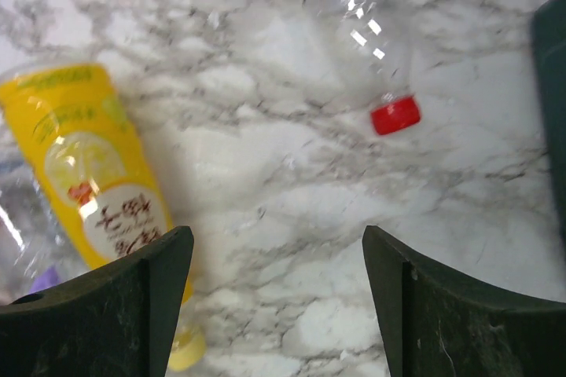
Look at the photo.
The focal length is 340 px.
With image x growing to the right, if the target is the red cap @ (395, 115) and the gripper is at the yellow bottle @ (56, 96), is the error (target x minus gripper x) negative or positive?
Positive

Which side of the yellow bottle @ (56, 96) would I tap, right or left as seen in the image, to move it farther from the red cap @ (395, 115)?
Right

